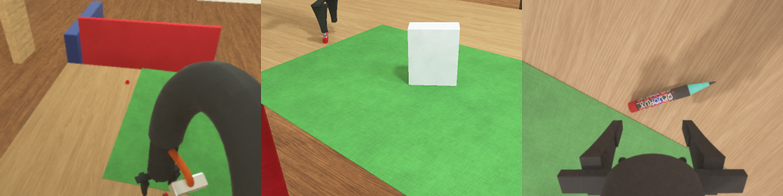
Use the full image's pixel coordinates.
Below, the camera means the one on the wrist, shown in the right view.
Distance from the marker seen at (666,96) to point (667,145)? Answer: 7.4 cm.
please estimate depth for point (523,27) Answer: 15.5 cm.
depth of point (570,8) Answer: 14.9 cm.
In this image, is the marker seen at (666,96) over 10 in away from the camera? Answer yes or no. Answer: No.
